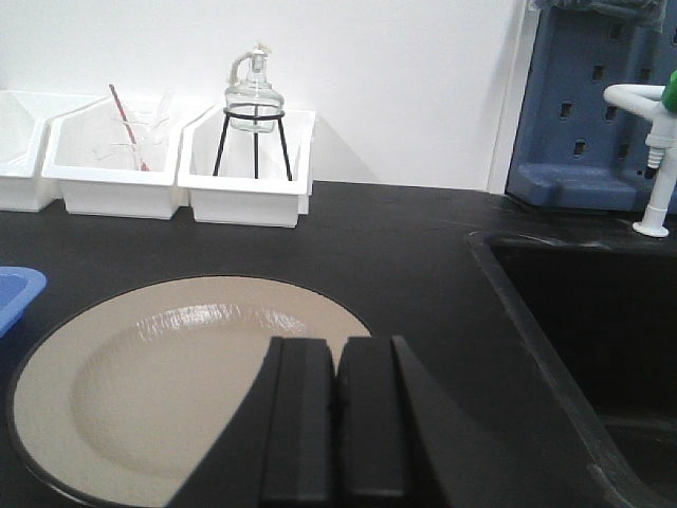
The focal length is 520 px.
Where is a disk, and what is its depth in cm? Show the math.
Position in the image: (160, 382)
Endpoints: (46, 471), (273, 282)
Span in the image = √((273 - 46)² + (471 - 282)²) = 295 px
Physical span ≈ 19.7 cm
Distance from the camera = focal length · physical span / span in the image = 520 · 19.7 / 295 = 34.7 cm
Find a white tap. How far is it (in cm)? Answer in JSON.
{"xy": [656, 159], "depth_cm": 54.2}
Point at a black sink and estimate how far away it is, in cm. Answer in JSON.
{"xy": [592, 339], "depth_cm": 67.3}
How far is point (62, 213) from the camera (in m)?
0.657
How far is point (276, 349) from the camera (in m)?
0.107
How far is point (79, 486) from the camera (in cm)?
25.0
